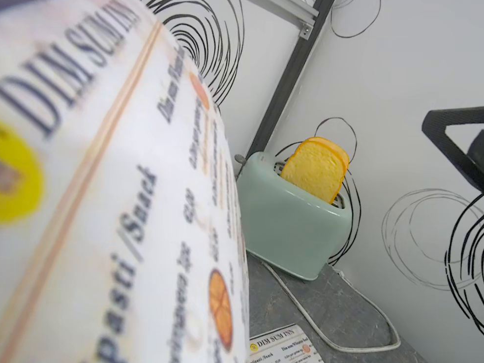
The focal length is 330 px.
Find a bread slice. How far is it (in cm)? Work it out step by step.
Position in the image: (317, 165)
Opposite edges: (294, 153), (342, 179)
Size in the image = sqrt((342 - 294)**2 + (179 - 153)**2) = 55 px
True size ~ 9.9 cm
Depth = focal length * true size / size in the image = 330 * 9.9 / 55 = 59.4 cm
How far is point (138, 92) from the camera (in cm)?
7.9
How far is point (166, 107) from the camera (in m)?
0.086
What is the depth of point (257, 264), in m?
0.654
